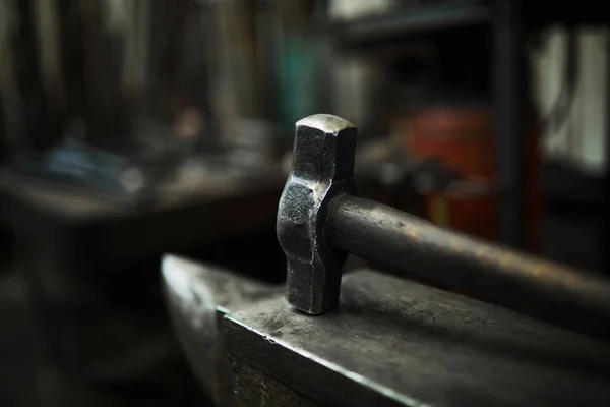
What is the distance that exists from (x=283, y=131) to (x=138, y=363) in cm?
134

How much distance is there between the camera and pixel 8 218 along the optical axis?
1.49 meters

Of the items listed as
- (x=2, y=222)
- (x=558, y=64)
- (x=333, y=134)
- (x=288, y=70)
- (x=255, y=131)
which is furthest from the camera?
(x=288, y=70)

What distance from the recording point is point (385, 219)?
0.40 m

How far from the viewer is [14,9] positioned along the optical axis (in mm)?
1776

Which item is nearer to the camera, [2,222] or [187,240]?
[187,240]

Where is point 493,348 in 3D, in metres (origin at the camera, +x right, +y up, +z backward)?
(0.14, -0.11, -0.39)

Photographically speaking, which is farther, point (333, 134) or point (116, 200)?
point (116, 200)

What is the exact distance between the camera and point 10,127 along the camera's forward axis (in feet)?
6.87

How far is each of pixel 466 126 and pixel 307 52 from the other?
2108 mm

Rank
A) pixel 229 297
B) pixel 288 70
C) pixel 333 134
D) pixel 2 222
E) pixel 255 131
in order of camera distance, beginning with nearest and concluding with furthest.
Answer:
1. pixel 333 134
2. pixel 229 297
3. pixel 2 222
4. pixel 255 131
5. pixel 288 70

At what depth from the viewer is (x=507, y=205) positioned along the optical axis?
1.30 meters

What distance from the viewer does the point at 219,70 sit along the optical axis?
3.13 m

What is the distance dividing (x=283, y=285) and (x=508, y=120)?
92cm

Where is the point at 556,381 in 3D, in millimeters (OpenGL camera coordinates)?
(165, -116, -342)

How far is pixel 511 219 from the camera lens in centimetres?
130

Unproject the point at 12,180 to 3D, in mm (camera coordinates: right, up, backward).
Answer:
(-903, 71, -1609)

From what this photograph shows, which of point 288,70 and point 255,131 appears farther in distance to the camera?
point 288,70

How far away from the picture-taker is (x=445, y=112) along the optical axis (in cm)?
161

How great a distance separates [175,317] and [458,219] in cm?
97

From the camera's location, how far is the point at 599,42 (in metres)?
2.77

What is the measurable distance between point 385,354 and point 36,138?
181cm

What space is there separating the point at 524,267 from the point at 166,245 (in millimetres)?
1049
